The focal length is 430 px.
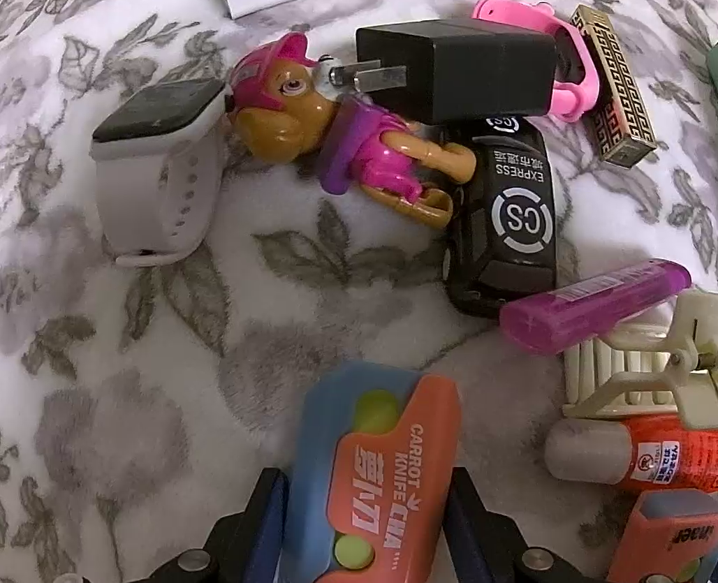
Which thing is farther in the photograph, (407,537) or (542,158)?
(542,158)

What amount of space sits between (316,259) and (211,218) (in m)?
0.03

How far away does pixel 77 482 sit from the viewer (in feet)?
0.31

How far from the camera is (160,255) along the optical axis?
0.334ft

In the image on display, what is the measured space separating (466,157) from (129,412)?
0.11 metres

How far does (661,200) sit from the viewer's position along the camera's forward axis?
11.3 cm

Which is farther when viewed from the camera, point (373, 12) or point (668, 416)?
point (373, 12)

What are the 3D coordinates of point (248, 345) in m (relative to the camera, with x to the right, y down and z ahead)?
(-0.027, 0.013, 0.102)

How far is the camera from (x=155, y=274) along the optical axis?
10.8 centimetres

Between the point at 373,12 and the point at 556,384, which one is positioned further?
the point at 373,12

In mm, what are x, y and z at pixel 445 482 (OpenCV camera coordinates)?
(20, 44, 92)

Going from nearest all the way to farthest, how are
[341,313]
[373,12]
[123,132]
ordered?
[123,132], [341,313], [373,12]

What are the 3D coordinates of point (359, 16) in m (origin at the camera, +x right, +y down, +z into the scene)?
(0.000, -0.099, 0.130)

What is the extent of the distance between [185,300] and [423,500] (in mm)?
78

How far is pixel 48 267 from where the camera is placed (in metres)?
0.11

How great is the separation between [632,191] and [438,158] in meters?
0.07

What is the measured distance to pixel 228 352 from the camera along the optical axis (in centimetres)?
10.2

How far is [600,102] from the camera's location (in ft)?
0.40

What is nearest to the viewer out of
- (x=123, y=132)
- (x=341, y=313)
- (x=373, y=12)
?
(x=123, y=132)

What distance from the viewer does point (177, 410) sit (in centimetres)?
9.9

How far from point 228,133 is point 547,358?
0.356ft

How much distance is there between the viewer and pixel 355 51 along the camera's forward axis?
125 millimetres

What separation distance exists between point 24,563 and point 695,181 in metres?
0.27
